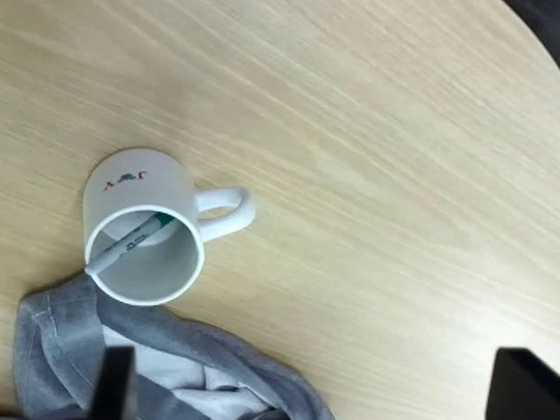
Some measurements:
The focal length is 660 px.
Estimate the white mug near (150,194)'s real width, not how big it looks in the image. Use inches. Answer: 4
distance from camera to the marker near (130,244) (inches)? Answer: 20
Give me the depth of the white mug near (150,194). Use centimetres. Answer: 49
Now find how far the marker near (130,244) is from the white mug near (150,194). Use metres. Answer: 0.05
